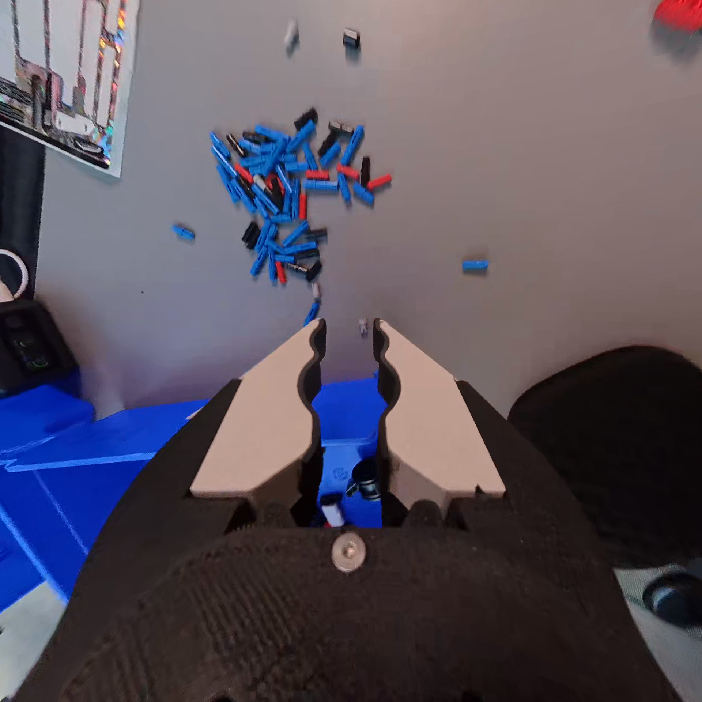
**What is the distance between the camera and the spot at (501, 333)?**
21.2 cm

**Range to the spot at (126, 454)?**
17.3 cm

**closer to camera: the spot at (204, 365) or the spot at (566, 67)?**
the spot at (566, 67)

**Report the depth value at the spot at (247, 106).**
19.3 cm

